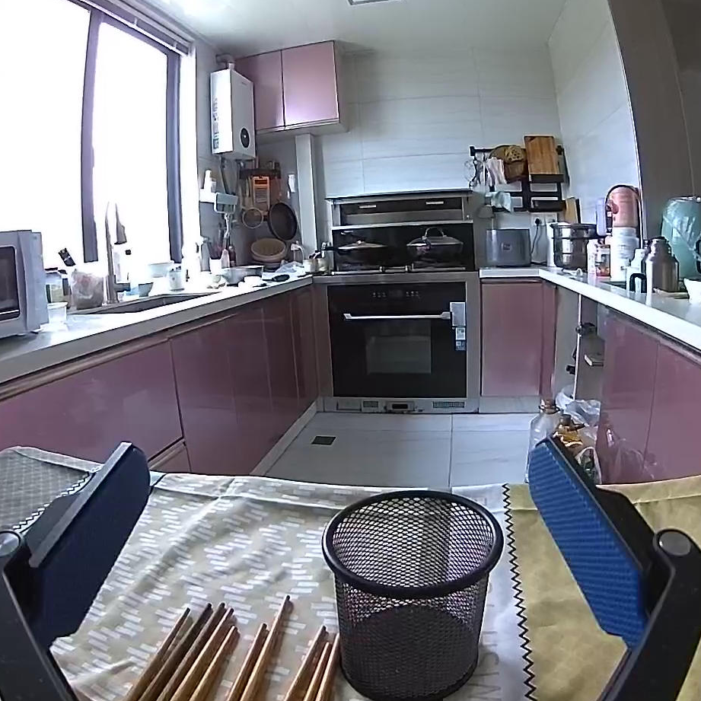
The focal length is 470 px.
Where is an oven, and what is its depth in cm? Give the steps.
Location: (403, 331)
Edge pixels: (330, 340), (479, 343)
Size in pixels = √((479 − 330)² + (343 − 340)²) = 149 px
True size ≈ 82.3 cm
Depth = focal length × true size ÷ size in pixels = 470 × 82.3 ÷ 149 = 259.6 cm
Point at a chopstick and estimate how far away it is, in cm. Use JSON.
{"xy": [141, 685], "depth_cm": 19.4}
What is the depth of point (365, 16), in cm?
230.1
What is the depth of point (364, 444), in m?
2.23
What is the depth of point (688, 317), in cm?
74.3
